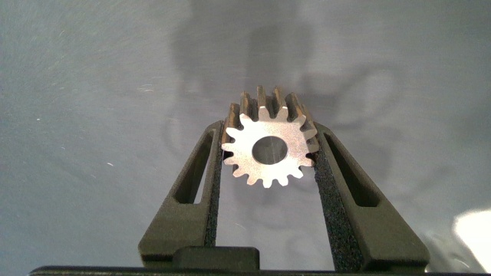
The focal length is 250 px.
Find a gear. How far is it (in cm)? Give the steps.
Pixel: (268, 139)
Endpoints: (262, 180), (280, 95)
Apparent size = √((280 - 262)² + (180 - 95)²) = 87 px
Actual size ≈ 4.1 cm
Depth = focal length × actual size / apparent size = 250 × 4.1 / 87 = 11.8 cm
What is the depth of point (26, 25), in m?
0.135
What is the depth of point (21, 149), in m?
0.173
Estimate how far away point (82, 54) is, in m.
0.143
